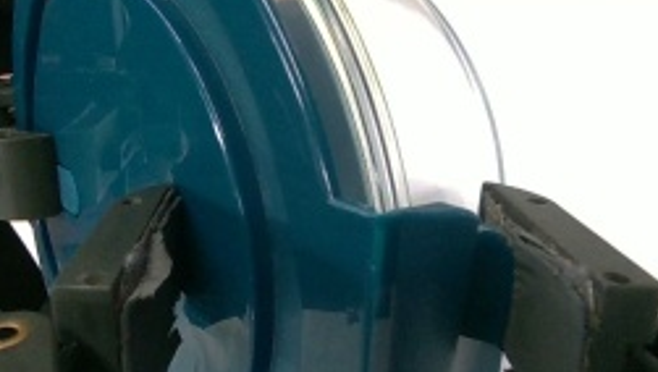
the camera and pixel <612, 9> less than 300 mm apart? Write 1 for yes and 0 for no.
1
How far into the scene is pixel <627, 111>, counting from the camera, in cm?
18.3 cm
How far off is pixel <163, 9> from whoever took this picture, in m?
0.093 m
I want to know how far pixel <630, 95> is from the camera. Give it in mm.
184 mm
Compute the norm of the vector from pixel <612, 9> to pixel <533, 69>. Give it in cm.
3.0 cm
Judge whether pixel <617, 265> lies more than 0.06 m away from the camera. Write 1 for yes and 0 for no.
1
